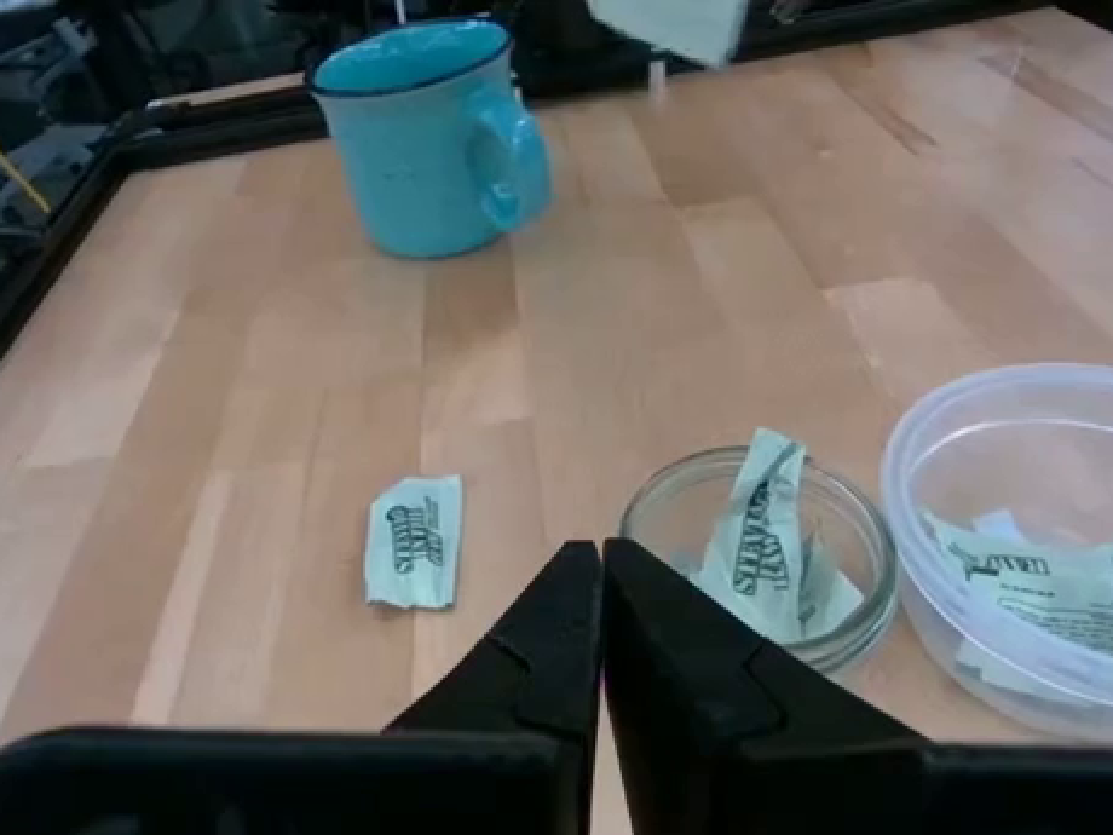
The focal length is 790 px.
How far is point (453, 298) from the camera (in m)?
0.404
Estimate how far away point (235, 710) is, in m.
0.247
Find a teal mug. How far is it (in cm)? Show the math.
Location: (427, 134)
Edge pixels: (344, 169), (526, 108)
Size in pixels = √((526 − 344)² + (169 − 108)²) = 192 px
Actual size ≈ 9.9 cm
Distance = focal length × actual size ÷ size in pixels = 790 × 9.9 ÷ 192 = 40.7 cm
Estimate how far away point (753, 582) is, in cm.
21.2
